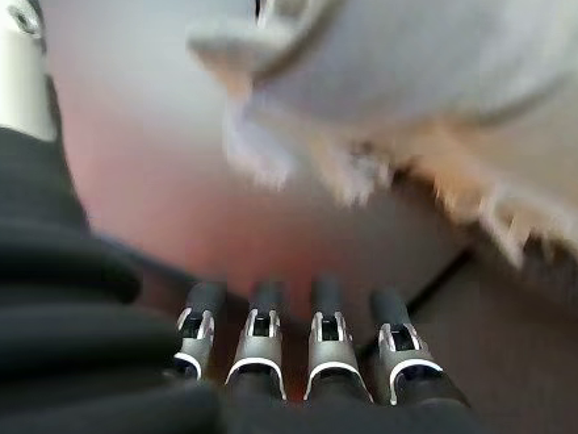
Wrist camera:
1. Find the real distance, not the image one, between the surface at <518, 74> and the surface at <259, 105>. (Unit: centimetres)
14
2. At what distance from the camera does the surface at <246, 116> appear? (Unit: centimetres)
26
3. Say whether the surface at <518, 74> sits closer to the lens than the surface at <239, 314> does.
yes
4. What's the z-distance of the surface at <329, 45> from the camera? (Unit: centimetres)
21
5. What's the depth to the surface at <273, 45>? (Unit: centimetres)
21
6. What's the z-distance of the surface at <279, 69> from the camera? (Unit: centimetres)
22
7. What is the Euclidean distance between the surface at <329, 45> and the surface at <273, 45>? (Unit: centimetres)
3
